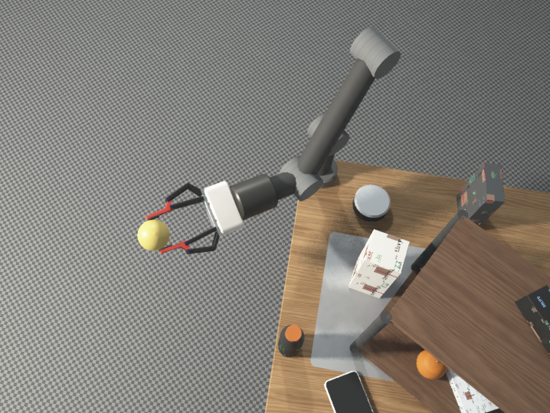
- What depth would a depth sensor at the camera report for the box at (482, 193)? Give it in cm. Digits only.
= 113.2
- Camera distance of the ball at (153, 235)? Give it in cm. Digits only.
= 95.6
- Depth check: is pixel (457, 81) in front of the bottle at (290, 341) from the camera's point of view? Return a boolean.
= False
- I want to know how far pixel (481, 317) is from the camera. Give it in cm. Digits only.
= 86.8
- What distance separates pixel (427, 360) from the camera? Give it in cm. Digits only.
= 108.1
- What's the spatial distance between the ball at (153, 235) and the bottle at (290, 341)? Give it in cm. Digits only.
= 32.2
